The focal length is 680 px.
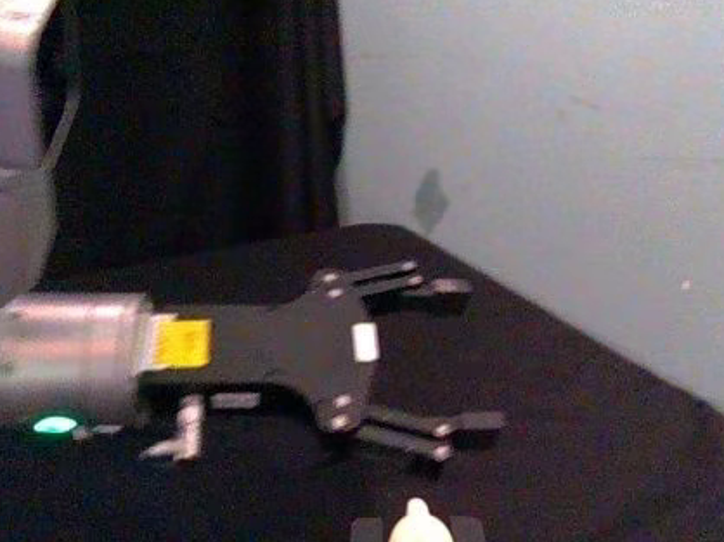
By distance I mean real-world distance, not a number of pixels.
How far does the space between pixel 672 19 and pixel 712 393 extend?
25.4 cm

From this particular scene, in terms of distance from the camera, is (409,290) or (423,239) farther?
(423,239)

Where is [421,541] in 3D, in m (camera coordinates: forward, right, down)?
(0.136, 0.012, 0.056)

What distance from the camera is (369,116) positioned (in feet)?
2.745

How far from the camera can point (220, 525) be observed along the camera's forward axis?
14.64 inches

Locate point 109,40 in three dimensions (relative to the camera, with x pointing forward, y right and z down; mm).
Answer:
(791, -282, -257)

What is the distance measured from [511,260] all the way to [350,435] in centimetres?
41.3

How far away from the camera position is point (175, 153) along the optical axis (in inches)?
33.96

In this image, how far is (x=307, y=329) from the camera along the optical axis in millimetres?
295

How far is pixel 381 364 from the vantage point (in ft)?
1.750

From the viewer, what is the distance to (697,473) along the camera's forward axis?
1.301 ft

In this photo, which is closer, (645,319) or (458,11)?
(645,319)

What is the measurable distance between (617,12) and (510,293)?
25.4 centimetres

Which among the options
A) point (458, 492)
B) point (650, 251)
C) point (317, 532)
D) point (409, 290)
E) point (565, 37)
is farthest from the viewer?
point (565, 37)

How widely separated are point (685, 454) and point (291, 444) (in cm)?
25.0

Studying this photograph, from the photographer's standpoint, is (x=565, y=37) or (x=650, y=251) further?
(x=565, y=37)

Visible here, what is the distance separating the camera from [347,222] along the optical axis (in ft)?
3.126

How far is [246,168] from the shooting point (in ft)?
2.987

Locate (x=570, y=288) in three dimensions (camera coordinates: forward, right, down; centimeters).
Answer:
(57.9, 17.9, 1.5)

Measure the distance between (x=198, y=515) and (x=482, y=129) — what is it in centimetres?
43.3

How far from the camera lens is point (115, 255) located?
86.8 cm

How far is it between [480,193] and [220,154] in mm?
375

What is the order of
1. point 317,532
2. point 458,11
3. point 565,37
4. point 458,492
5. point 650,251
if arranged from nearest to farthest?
point 317,532, point 458,492, point 650,251, point 565,37, point 458,11
